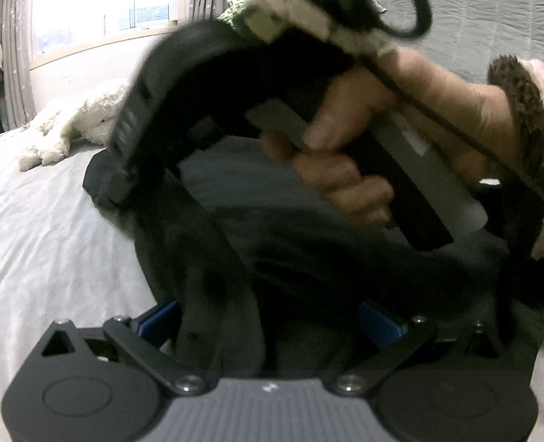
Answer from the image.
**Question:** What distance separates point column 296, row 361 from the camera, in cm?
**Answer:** About 11.1 centimetres

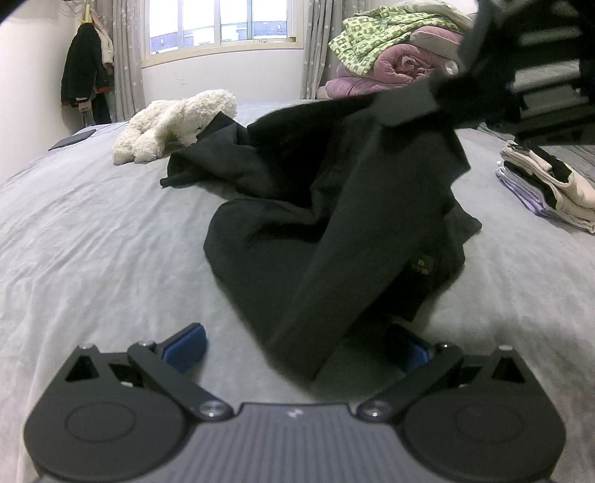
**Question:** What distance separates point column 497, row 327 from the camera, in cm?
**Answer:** About 13.7 centimetres

